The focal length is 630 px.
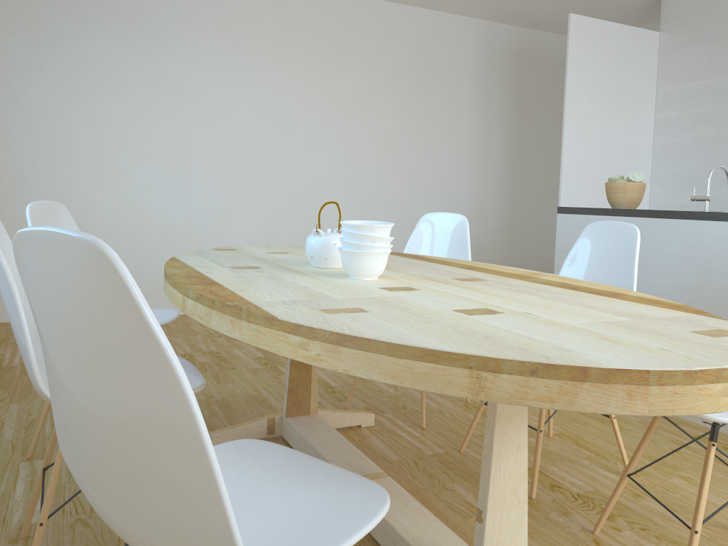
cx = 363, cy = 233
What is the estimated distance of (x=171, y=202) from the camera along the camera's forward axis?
485 centimetres

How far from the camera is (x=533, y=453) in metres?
2.41

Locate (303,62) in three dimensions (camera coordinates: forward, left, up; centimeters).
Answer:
(524, 50, 143)

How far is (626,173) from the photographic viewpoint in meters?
5.06

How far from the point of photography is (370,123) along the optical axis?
18.2 ft

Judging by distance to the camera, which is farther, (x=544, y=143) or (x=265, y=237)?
(x=544, y=143)

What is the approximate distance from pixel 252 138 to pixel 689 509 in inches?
158

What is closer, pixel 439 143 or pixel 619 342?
pixel 619 342

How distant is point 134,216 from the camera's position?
4740 millimetres

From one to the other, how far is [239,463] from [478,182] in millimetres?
5200

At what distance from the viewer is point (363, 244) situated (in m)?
1.68

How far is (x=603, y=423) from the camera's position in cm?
278

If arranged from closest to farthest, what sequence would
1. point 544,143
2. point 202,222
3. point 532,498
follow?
1. point 532,498
2. point 202,222
3. point 544,143

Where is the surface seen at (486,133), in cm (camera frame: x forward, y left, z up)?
(609, -119, 97)

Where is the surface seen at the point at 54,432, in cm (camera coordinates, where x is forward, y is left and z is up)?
(165, 81, -52)

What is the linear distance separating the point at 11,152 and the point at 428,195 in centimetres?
339

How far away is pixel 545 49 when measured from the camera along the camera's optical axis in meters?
6.34

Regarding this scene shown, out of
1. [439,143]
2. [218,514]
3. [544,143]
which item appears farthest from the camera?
[544,143]

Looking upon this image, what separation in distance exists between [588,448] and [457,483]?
66cm

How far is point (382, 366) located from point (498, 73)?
556 cm

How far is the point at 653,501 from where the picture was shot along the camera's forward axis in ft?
6.72

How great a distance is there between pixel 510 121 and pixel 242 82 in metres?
2.69

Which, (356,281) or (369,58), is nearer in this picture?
(356,281)
